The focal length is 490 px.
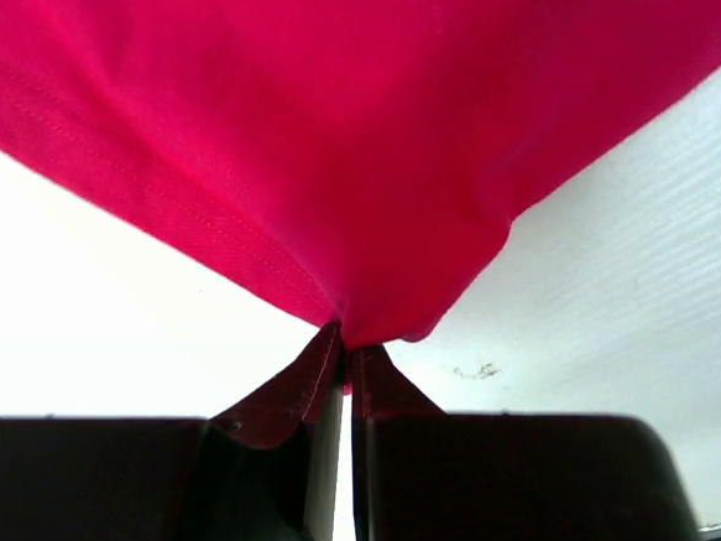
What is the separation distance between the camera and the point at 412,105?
0.132m

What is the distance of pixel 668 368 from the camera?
6.57 inches

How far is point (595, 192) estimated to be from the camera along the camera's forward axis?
13.7 cm

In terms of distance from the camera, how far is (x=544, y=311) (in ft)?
0.542

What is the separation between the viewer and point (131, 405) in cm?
26.9

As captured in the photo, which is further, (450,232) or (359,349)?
(450,232)

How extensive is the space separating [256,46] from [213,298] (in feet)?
0.343

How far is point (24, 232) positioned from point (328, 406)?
172 millimetres

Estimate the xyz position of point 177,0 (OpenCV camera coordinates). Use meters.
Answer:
(-0.050, -0.073, 0.132)

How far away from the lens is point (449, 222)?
5.76 inches

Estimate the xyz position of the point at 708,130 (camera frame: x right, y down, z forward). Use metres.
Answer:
(0.088, -0.035, 0.120)

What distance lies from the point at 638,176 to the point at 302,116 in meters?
0.096

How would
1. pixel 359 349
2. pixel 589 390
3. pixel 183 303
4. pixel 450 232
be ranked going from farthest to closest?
pixel 183 303
pixel 589 390
pixel 450 232
pixel 359 349

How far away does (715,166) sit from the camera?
4.90 inches

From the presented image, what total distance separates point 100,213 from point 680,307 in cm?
20.8

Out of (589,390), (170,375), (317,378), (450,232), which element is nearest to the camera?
(317,378)

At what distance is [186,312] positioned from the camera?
0.210 m

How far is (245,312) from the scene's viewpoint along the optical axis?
7.91 inches

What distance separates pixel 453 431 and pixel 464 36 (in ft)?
0.368

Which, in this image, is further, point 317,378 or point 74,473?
point 317,378

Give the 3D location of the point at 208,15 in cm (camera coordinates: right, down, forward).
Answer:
(-4.1, -6.9, 13.3)

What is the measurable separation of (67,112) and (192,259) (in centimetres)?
6.2

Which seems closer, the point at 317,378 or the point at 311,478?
the point at 311,478
